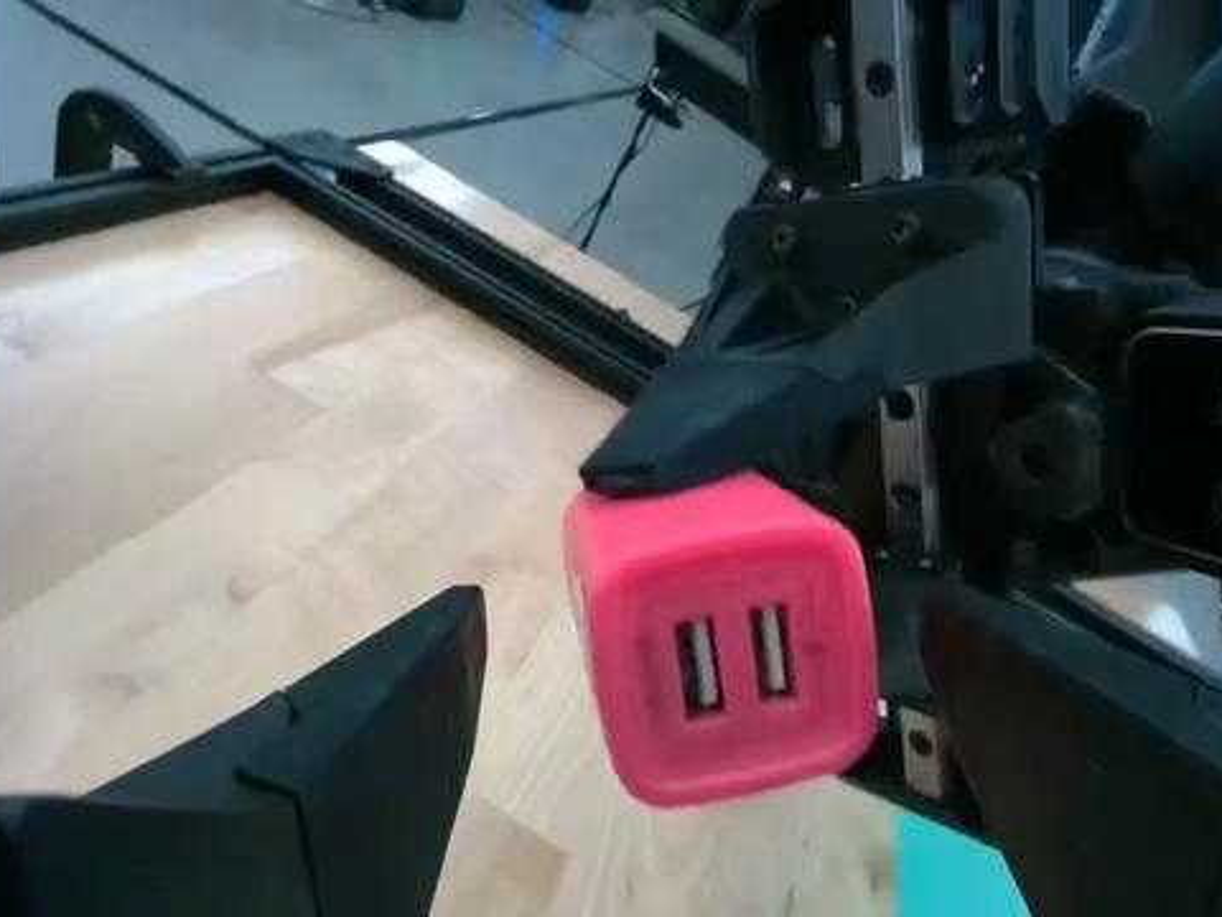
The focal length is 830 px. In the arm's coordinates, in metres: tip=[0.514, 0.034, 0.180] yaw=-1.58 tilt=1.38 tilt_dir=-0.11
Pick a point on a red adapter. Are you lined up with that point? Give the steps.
Red adapter: pixel (724, 599)
Spot straight below the gripper: (701, 611)
Offset right in the image ≈ -0.004 m
Offset up in the image ≈ -0.011 m
Image right, in the arm's axes = (cos(yaw), sin(yaw)) = (cos(-1.58), sin(-1.58)) = (-0.009, -1.000)
Image up, in the arm's axes = (-sin(yaw), cos(yaw)) = (1.000, -0.009)
Move = offset right × image right + offset up × image up = -0.004 × (-0.009, -1.000) + (-0.011) × (1.000, -0.009) = (-0.011, 0.004) m
New position = tip + move = (0.514, 0.034) + (-0.011, 0.004) = (0.503, 0.038) m
Distance to move = √((-0.011)² + 0.004²) = 0.012 m
Lined up (within 0.02 m)? 0.012 < 0.02, so yes
